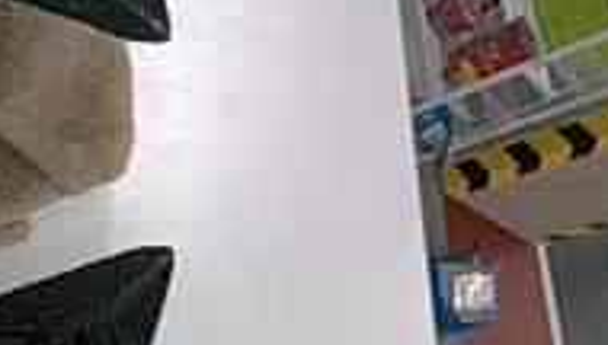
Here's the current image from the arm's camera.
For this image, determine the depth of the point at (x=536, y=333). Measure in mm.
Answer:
2814mm.
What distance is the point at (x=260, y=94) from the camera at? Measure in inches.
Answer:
14.0in.
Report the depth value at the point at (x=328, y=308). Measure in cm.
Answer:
34.3cm.
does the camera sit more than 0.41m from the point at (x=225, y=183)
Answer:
No.
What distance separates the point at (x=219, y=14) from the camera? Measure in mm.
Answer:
352mm.
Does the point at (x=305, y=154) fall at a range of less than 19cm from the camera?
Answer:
No.
